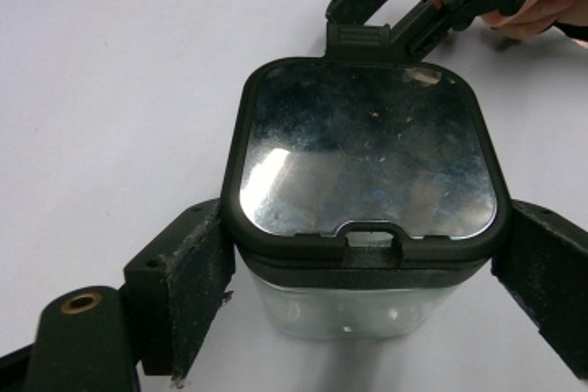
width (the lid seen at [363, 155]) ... 6 cm.
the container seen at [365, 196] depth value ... 8 cm.
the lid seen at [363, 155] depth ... 8 cm.
